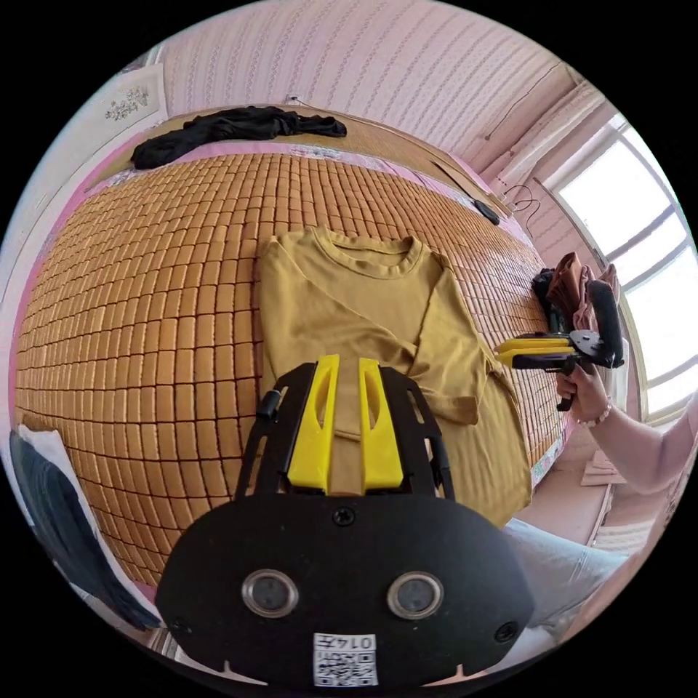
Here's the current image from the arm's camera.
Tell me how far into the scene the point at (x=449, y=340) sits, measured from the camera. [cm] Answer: 34.6 cm.
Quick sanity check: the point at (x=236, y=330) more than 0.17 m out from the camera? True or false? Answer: True.
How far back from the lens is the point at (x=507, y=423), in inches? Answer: 13.5 in.
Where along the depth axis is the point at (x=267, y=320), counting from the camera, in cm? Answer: 23.5 cm.
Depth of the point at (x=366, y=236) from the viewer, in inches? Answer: 14.5 in.
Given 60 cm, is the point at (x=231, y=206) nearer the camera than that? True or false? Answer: True.
